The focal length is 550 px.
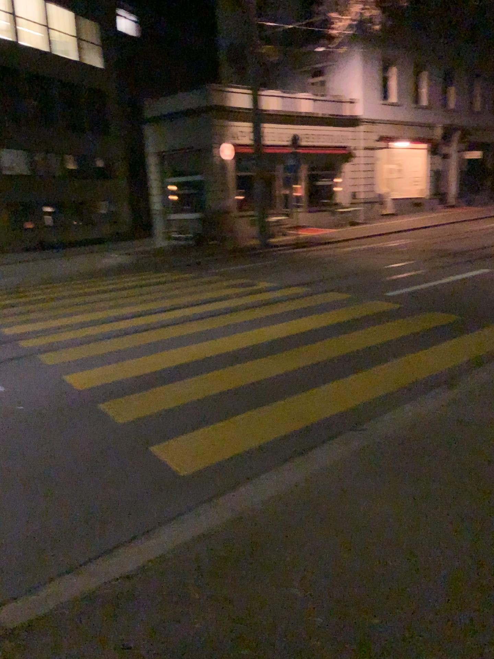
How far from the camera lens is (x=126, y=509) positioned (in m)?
3.28

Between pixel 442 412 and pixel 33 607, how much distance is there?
319cm

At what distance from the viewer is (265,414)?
4.53 meters

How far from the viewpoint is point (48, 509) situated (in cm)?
332

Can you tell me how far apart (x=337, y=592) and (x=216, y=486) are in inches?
50.7

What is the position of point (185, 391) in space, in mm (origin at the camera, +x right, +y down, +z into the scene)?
(-550, 626, 4969)

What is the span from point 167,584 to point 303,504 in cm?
95

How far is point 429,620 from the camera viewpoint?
7.02ft

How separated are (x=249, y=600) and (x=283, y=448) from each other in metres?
1.69

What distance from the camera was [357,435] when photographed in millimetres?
4090

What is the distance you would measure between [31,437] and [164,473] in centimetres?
126

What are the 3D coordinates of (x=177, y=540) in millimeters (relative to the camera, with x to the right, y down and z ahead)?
(-363, 1157, 2904)

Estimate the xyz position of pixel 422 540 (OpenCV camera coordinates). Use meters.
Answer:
(0.86, 1.07, 2.69)

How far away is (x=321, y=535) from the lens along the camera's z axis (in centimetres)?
280

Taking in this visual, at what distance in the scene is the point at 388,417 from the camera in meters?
4.36

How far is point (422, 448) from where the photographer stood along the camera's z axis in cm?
374

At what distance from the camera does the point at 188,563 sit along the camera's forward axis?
2.66m
